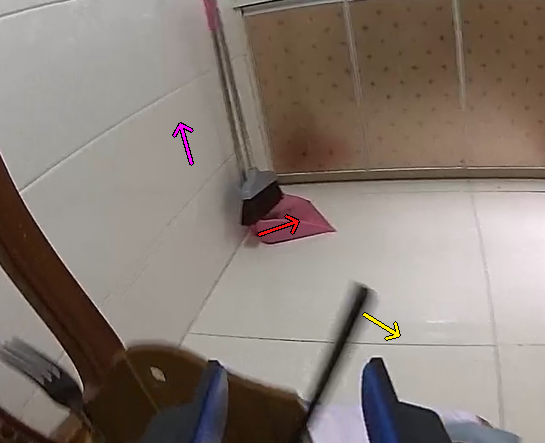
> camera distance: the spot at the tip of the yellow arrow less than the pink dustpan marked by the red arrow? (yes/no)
yes
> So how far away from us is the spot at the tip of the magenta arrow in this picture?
Estimated at 4.0 ft.
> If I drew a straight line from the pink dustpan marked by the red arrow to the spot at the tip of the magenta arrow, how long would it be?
Looks like 1.8 ft.
